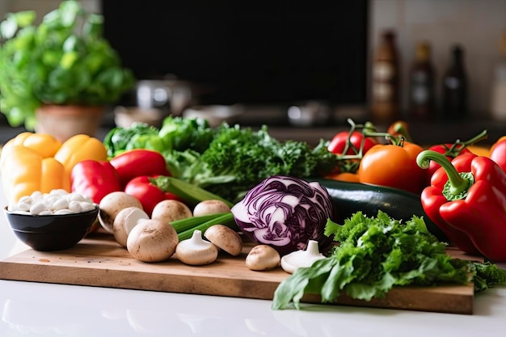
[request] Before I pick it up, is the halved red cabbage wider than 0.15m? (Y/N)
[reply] N.
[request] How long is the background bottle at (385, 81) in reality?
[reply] 0.25m.
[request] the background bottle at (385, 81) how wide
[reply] 0.07m.
